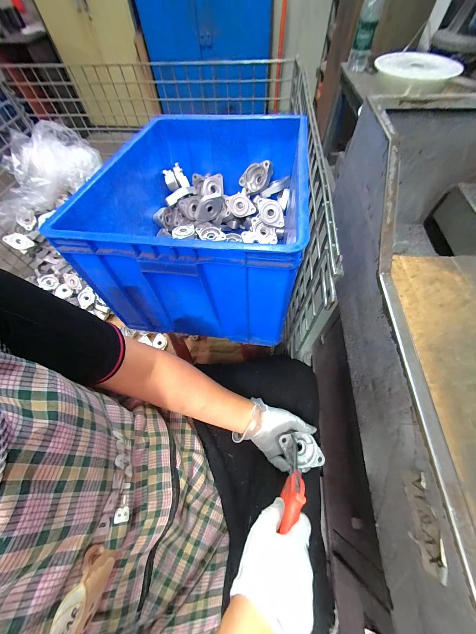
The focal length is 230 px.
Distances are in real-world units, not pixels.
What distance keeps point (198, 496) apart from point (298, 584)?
0.180m

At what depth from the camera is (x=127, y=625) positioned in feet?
0.875

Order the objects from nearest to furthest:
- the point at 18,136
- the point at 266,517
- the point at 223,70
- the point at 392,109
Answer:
the point at 266,517, the point at 392,109, the point at 223,70, the point at 18,136

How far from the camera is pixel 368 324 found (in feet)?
1.137

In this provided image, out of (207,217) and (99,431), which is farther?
(207,217)

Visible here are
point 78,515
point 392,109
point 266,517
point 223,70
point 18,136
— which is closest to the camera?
point 78,515

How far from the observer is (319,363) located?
2.987 ft

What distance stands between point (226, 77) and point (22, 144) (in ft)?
2.847

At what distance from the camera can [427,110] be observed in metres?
0.417

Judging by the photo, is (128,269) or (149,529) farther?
(128,269)

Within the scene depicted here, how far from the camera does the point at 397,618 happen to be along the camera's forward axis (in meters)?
0.247

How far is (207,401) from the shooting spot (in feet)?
1.280

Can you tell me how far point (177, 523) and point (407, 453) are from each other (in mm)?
310

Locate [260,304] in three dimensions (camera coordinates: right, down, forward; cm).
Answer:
(4.4, -2.3, 44.1)

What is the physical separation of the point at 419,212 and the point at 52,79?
4.567ft

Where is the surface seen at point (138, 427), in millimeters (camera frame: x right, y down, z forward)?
(-147, 162, 339)

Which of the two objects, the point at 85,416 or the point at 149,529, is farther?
the point at 149,529

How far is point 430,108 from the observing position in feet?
1.358

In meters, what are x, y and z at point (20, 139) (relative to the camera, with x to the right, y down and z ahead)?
(-0.895, -0.729, 0.947)

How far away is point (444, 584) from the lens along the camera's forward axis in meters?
0.192

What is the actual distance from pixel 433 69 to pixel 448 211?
114.9 centimetres

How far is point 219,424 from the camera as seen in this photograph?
41.5 cm

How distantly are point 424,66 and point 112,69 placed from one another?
1355 millimetres
